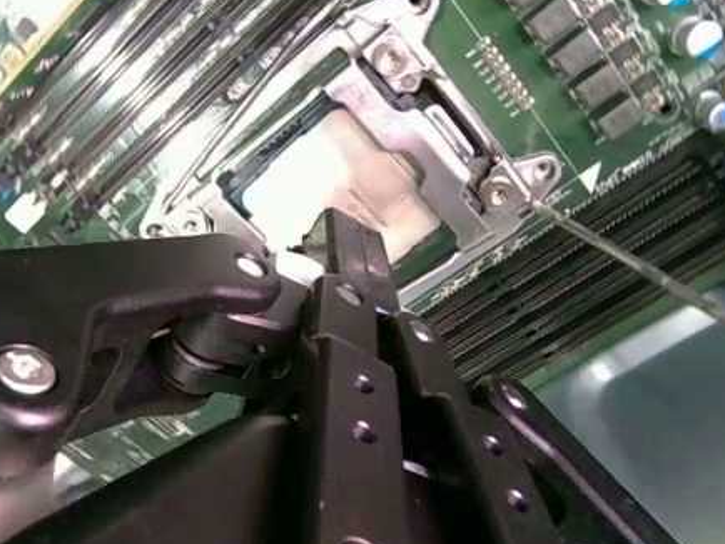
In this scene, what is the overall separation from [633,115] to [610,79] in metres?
0.012

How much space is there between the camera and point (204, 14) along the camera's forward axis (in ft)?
0.523

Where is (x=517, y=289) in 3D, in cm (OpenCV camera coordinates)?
(4.5, 0.5, 20.2)

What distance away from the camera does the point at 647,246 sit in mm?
194

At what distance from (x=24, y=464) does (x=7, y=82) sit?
0.132 metres

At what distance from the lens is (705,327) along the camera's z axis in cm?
20.3

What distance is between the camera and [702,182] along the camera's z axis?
0.184 meters

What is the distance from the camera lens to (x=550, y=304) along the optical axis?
20.4 cm

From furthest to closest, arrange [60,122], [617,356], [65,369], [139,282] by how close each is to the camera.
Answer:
[617,356]
[60,122]
[139,282]
[65,369]

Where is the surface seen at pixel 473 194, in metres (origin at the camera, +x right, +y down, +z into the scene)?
(0.030, -0.021, 0.185)

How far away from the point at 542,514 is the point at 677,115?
0.424 feet

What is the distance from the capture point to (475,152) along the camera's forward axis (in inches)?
7.05

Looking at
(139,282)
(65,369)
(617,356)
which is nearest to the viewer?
(65,369)

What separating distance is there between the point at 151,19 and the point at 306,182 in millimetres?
56

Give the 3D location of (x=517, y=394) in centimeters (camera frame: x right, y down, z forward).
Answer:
(2.9, 2.3, 12.8)

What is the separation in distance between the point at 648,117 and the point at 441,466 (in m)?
0.123

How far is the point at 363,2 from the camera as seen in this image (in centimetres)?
16.2

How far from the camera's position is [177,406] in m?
0.107

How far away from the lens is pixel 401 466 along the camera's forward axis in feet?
0.271

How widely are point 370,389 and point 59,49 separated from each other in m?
0.125

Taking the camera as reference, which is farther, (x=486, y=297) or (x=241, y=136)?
(x=486, y=297)

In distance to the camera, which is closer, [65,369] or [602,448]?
[65,369]

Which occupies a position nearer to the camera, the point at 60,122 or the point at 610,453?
the point at 60,122
